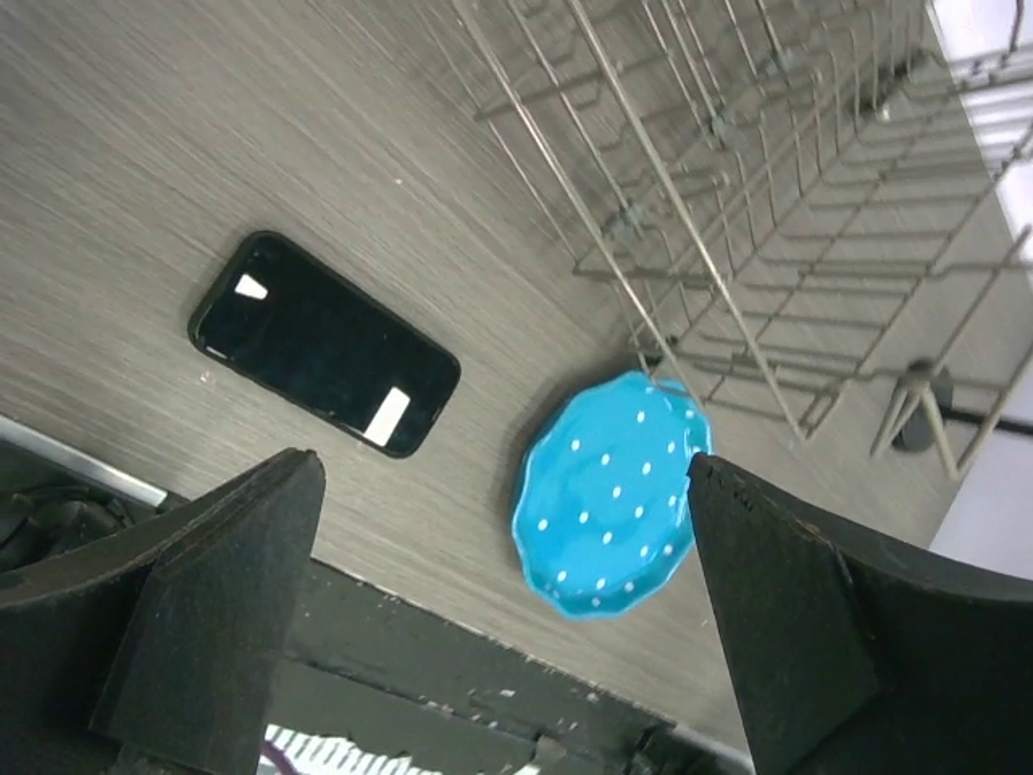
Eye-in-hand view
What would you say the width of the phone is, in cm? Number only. 7.3
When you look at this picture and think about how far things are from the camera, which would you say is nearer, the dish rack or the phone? phone
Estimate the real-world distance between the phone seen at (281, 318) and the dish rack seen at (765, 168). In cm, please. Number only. 39.9
